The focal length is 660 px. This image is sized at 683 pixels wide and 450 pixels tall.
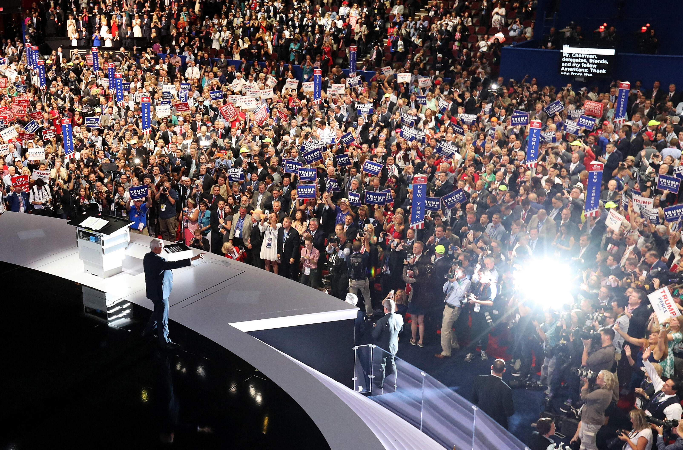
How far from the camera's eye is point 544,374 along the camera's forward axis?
325 inches

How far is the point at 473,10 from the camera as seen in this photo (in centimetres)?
2178

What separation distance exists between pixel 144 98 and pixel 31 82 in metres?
9.65

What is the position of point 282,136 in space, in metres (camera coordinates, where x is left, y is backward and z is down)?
(1.42, -15.93, -2.15)

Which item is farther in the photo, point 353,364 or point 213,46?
point 213,46

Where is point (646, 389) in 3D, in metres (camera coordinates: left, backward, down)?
(-3.33, -7.17, 1.79)

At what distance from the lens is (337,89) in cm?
1861

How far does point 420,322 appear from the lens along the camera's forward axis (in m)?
9.48

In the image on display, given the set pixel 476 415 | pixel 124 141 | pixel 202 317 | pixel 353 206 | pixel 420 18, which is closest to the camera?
pixel 476 415

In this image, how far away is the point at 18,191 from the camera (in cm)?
1257

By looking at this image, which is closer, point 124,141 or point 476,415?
point 476,415

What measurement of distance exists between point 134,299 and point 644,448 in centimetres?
554

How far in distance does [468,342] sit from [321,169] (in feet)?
16.6

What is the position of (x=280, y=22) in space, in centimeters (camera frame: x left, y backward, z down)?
(229, -2456, -758)

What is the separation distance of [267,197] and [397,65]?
31.4ft

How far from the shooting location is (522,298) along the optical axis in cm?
850

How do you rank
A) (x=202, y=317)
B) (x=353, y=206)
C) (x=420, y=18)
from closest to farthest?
(x=202, y=317)
(x=353, y=206)
(x=420, y=18)

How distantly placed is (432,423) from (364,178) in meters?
6.49

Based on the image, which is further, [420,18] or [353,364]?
[420,18]

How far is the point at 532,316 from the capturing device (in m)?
8.29

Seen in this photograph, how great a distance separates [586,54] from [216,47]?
1365cm

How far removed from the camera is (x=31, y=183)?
12.7 metres

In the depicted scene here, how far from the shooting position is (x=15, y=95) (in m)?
22.3
